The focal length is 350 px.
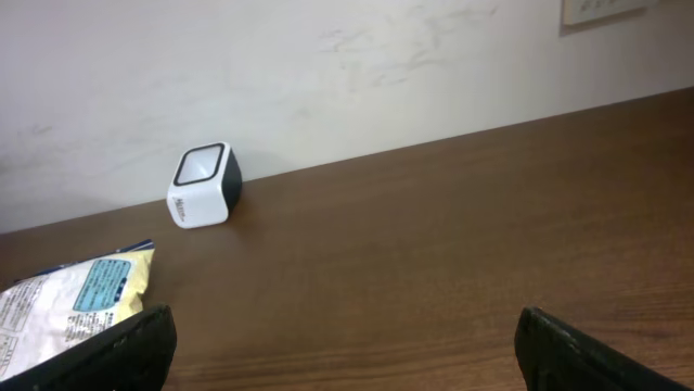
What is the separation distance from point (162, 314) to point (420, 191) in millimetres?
423

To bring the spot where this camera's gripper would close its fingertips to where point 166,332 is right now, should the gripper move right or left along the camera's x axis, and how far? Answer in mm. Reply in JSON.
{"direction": "left", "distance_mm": 46}

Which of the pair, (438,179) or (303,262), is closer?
(303,262)

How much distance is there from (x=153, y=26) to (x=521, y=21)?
21.97 inches

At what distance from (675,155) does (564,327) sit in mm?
497

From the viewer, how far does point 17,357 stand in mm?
296

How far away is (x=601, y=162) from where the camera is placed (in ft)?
1.464

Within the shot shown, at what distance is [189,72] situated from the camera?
56.3 cm

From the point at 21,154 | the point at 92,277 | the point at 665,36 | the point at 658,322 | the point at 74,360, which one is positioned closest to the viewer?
the point at 74,360

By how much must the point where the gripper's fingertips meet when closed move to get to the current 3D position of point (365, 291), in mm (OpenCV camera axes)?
(22, 60, 249)

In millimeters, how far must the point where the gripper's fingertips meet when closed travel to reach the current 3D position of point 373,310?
238

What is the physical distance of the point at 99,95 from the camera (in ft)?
1.904

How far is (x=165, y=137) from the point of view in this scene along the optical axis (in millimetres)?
616

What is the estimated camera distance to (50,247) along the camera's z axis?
601 millimetres

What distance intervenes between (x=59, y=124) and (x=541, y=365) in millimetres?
769

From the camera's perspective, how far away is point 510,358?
25.2 cm

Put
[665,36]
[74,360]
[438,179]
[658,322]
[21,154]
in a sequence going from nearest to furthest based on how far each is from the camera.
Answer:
[74,360]
[658,322]
[438,179]
[665,36]
[21,154]

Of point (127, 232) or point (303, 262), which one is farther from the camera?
point (127, 232)

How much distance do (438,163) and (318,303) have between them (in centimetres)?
30.5

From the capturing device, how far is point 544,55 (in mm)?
552

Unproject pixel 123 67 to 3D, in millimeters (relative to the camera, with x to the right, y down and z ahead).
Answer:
(-354, -202, 560)

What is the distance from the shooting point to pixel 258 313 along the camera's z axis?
35.1 centimetres

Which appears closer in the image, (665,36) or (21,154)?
(665,36)

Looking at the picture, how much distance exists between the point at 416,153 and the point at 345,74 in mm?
175

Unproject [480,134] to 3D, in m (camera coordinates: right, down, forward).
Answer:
(0.234, -0.102, 0.600)

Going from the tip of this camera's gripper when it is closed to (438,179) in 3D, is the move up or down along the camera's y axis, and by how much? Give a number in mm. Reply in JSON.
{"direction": "up", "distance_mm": 55}

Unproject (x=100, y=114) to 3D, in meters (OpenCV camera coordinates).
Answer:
(-0.417, -0.136, 0.596)
